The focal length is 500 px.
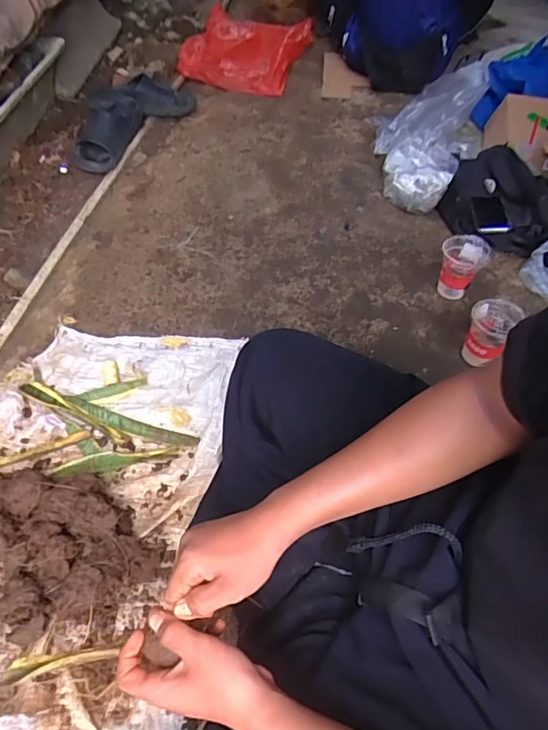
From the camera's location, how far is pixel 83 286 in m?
1.071

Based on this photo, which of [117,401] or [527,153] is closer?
[117,401]

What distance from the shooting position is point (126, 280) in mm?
1094

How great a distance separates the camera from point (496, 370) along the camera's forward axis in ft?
1.423

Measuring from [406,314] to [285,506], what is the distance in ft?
2.301

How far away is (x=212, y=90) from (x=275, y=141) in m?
0.411

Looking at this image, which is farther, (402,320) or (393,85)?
(393,85)

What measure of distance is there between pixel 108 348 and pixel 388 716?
2.486 ft

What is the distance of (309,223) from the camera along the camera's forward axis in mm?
1265

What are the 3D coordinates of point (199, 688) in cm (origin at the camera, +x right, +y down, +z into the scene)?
(-6.0, 26.3, 40.6)

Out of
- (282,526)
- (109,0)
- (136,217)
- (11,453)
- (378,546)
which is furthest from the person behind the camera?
(109,0)

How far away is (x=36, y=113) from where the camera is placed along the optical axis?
1.340 metres

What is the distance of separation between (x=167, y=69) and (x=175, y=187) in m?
0.702

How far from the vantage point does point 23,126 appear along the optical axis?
1289mm

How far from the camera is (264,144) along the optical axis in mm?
1536

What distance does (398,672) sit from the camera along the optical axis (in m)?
0.462

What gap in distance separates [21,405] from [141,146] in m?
0.921

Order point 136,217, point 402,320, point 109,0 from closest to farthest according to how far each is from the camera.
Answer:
1. point 402,320
2. point 136,217
3. point 109,0

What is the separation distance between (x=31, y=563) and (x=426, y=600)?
528mm

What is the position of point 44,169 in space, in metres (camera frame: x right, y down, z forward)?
(-0.595, -0.505, 1.288)

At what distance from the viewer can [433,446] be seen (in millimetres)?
447

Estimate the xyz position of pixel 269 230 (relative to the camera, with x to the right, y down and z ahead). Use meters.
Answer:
(-0.012, -0.334, 1.238)

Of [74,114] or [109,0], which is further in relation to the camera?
[109,0]
